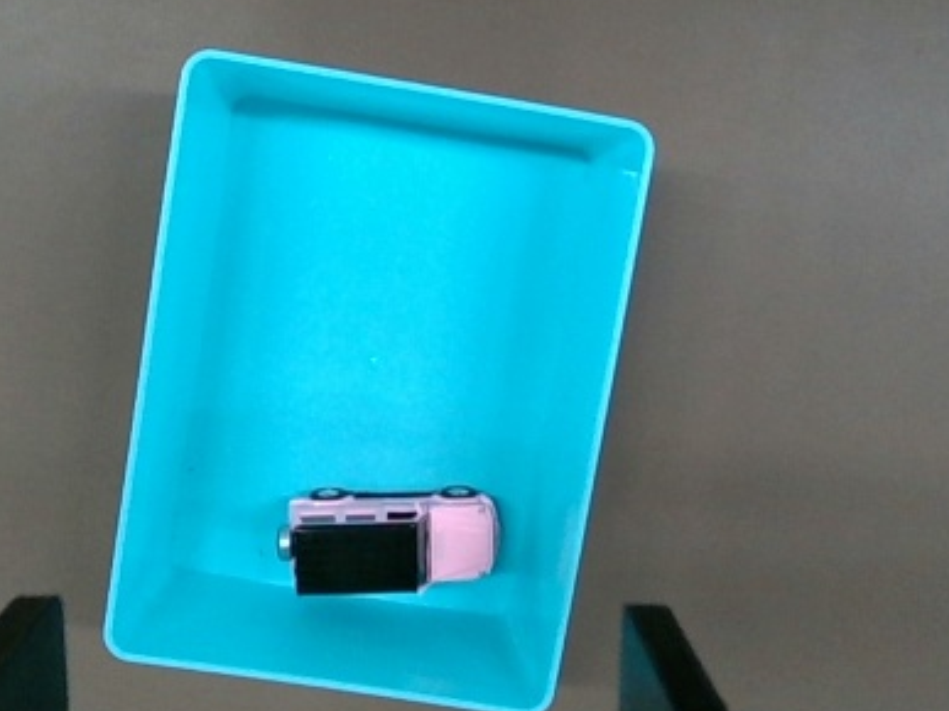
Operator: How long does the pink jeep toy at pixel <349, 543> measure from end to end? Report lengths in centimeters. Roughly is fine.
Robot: Roughly 13 cm at its longest.
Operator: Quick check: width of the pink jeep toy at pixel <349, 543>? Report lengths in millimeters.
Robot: About 56 mm across.
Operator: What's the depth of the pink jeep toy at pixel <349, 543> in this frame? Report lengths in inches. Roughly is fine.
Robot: About 21 in.
